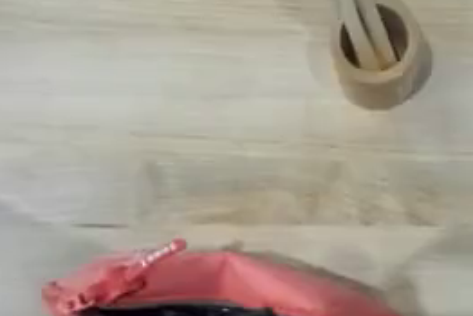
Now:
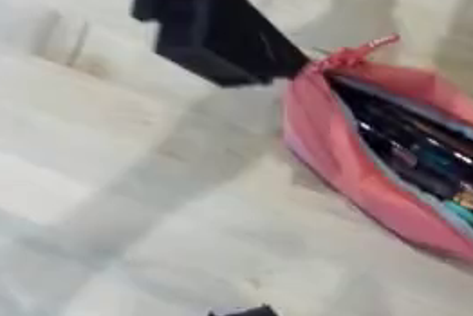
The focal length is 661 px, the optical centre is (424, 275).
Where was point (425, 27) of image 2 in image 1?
[203, 151]
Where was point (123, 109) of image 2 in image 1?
out of view
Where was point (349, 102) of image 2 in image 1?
out of view
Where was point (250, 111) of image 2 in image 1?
out of view
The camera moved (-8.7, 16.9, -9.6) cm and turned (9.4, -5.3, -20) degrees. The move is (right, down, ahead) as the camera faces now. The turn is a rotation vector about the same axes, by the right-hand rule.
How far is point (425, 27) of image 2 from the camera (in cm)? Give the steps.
Same point in image 1: (203, 151)
Lens distortion: small
With the camera's turn undone = (203, 151) rotated by (-9.4, 5.3, 20) degrees = (307, 206)
Shift in y = 206 - 27 = 179 px
Pixels from centre = 206 - 275 = -69 px
Depth = (focal length * move down - pixels from centre * move ahead) / shift = (661 * 16.9 - (-69) * (-9.6)) / 179 = (11170.9 - 662.4) / 179 = 10508.5 / 179 = 58.7 cm
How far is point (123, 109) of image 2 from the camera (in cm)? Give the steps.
Same point in image 1: out of view, so can't triangulate
Depth ~ 57.5 cm
